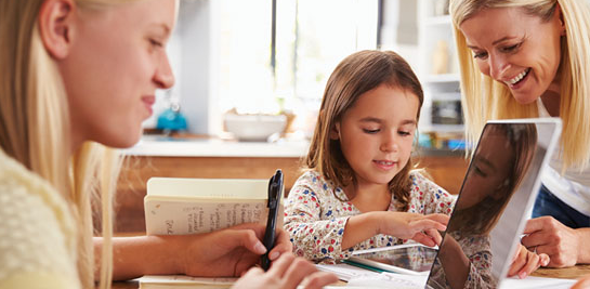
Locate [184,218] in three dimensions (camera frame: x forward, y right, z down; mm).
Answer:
(1039, -179, 119)

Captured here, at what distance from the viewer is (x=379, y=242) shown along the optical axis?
152 cm

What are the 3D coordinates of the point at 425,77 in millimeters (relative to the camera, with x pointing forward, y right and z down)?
(4720, 981, -503)

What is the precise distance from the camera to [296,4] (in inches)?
203

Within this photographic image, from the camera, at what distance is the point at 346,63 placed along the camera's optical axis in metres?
1.61

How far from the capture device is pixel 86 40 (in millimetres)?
645

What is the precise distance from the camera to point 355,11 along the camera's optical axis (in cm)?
540

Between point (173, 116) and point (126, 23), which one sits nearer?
point (126, 23)

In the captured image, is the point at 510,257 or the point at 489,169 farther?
the point at 489,169

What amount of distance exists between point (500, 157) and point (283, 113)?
127 inches

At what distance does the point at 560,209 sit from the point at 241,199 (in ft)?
3.84

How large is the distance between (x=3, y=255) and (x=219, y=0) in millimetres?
3794

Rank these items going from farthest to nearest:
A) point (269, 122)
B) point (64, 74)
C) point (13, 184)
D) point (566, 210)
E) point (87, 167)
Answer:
point (269, 122) > point (566, 210) > point (87, 167) > point (64, 74) > point (13, 184)

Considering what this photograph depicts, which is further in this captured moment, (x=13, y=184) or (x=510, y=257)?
(x=510, y=257)

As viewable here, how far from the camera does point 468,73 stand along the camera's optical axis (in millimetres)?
1624

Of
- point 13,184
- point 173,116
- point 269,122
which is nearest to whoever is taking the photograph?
point 13,184

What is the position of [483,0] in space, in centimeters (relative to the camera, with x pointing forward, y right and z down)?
(133, 40, -30)

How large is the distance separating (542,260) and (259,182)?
527 millimetres

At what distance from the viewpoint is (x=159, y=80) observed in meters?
0.75

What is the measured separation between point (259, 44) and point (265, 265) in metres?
4.19

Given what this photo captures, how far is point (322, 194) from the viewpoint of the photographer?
1541 mm

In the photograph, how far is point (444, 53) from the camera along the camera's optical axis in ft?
15.3

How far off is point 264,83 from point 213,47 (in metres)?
0.92
